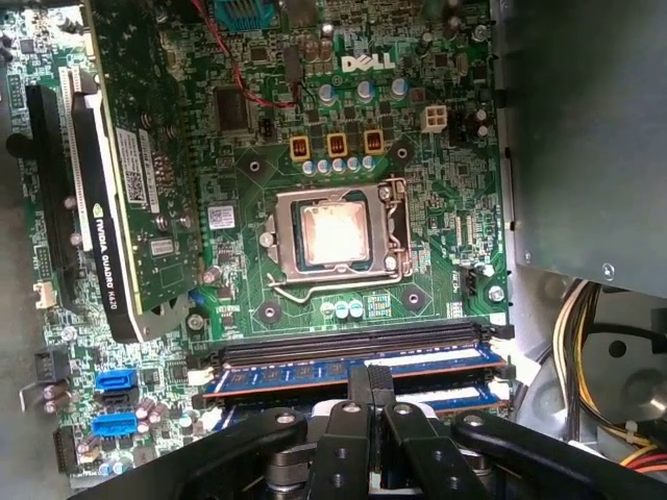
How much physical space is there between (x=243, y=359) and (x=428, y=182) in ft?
0.430

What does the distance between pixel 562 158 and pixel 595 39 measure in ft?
0.148

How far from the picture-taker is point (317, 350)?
21.0 centimetres

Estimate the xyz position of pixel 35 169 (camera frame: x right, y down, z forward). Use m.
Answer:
(-0.151, -0.043, 0.206)

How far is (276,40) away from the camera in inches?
8.01

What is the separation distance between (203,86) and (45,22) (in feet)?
0.272

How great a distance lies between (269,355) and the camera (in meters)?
0.210

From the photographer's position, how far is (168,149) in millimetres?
178

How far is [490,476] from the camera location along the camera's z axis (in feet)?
0.343

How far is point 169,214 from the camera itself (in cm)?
17.2

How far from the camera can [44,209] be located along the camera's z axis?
0.200 m

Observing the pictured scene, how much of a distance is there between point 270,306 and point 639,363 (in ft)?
0.684

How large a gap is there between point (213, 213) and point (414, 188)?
0.339 feet

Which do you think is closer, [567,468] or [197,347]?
[567,468]

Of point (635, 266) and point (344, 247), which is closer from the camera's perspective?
point (635, 266)

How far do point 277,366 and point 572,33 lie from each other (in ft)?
0.628

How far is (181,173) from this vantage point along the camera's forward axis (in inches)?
7.49

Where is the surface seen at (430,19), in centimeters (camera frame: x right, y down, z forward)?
(4.8, -11.7, 20.3)

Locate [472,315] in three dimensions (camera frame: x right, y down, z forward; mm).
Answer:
(73, 32, 216)

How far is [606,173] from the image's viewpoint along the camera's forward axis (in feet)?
0.474

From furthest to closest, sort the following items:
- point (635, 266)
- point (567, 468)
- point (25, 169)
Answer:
point (25, 169) > point (635, 266) > point (567, 468)

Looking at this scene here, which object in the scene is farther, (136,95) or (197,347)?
(197,347)

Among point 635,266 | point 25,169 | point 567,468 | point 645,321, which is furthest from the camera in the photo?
point 645,321
